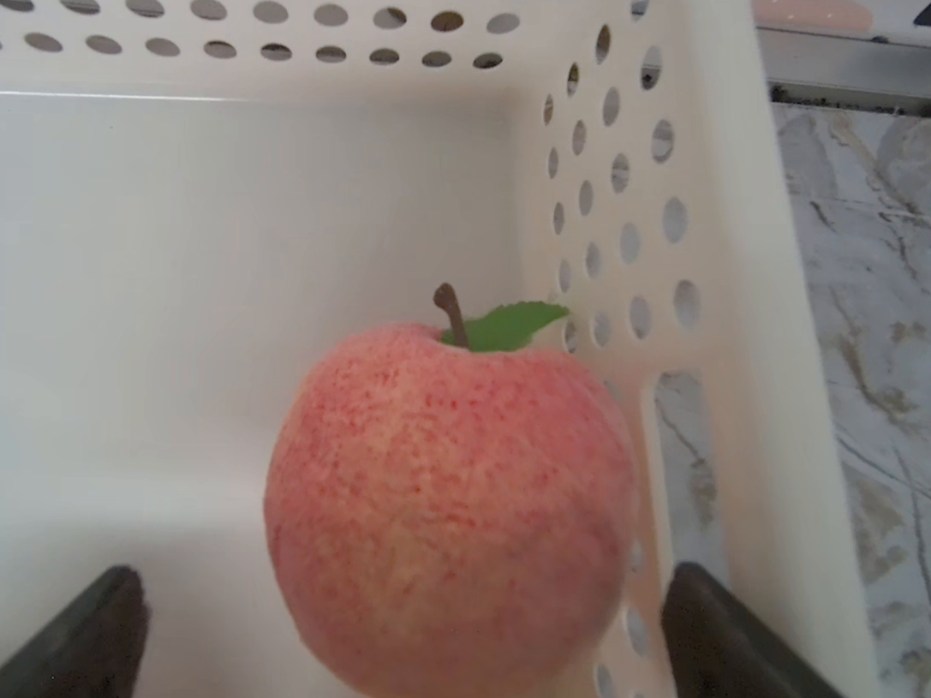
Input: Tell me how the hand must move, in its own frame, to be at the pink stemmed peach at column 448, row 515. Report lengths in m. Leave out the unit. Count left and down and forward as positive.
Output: [-0.006, -0.017, 0.001]
